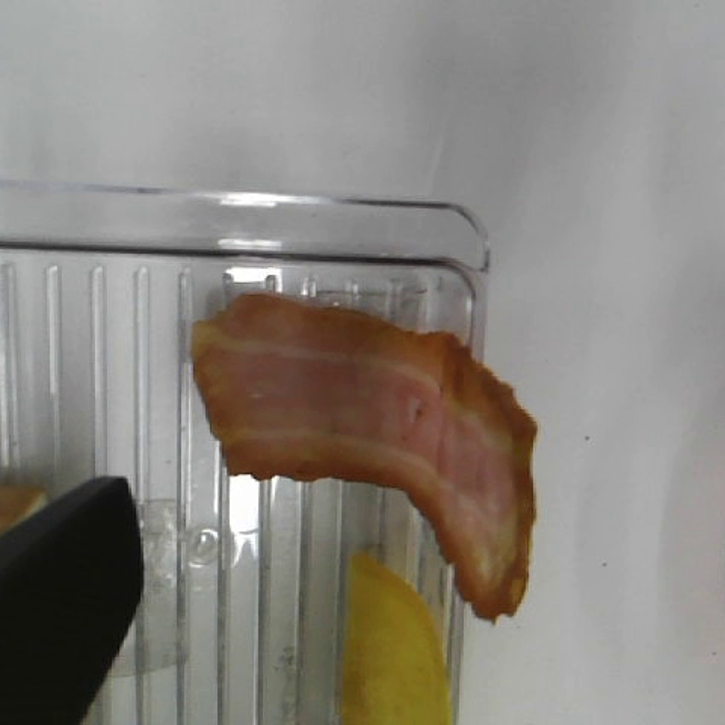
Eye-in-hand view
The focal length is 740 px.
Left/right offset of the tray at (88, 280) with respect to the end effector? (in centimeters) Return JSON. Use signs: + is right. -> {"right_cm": -8.9}
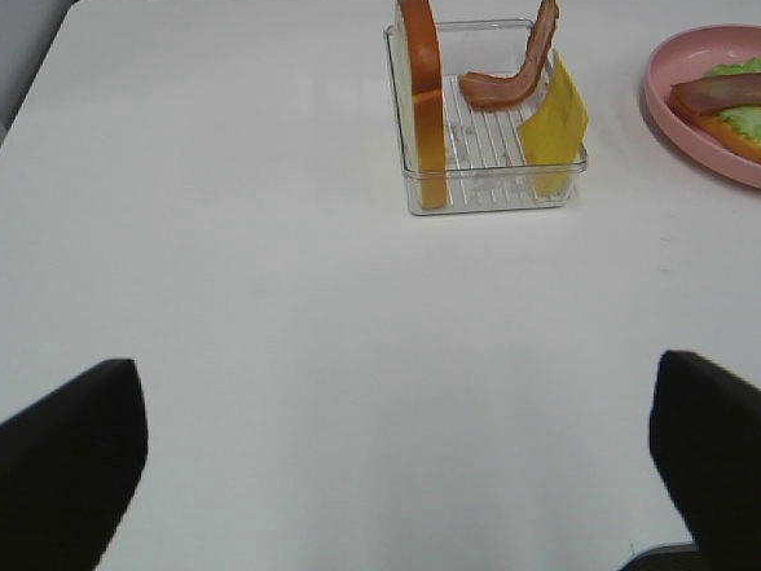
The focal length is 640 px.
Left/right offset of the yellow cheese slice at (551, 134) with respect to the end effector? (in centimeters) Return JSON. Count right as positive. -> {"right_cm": 12.6}
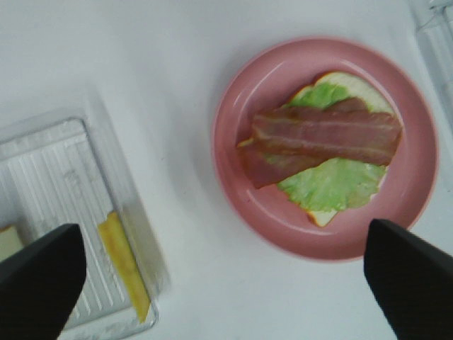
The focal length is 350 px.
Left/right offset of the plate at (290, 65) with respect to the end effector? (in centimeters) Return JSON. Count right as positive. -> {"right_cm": 6.6}
